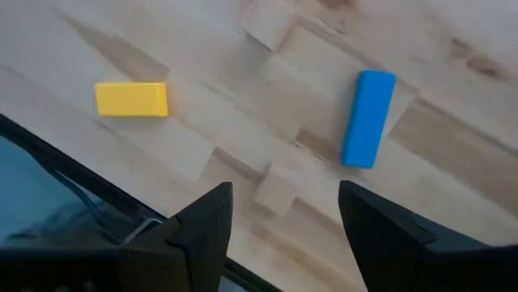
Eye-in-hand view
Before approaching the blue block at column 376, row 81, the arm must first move 7.7 centimeters to the right and 3.2 centimeters up.
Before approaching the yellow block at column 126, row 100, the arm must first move 13.2 centimeters to the left and 1.3 centimeters up.
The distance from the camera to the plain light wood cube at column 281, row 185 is 24.1 centimeters.
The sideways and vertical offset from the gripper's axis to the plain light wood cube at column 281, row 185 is 0.6 centimeters to the right and 6.2 centimeters down.
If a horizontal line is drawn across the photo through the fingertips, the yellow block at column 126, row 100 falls above it.
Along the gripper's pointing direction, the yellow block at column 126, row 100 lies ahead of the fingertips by 13.5 centimeters.
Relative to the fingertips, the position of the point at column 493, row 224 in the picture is lower.
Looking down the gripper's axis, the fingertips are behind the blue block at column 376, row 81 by 11.0 centimeters.
